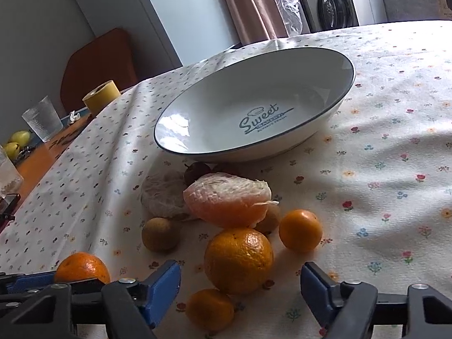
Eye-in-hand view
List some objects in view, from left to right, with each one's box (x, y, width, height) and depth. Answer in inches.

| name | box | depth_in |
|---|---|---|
| green yellow fruit | [3, 142, 18, 19] | 28.0 |
| green yellow fruit | [8, 130, 23, 18] | 30.3 |
| clear drinking glass | [22, 96, 41, 46] | 26.4 |
| brown chair | [60, 28, 79, 85] | 43.5 |
| yellow tape roll | [83, 80, 38, 36] | 23.4 |
| peeled citrus segment | [140, 167, 51, 53] | 10.0 |
| white oval plate | [154, 47, 201, 116] | 12.9 |
| peeled citrus segment | [183, 173, 95, 55] | 7.2 |
| green yellow fruit | [255, 205, 26, 31] | 7.7 |

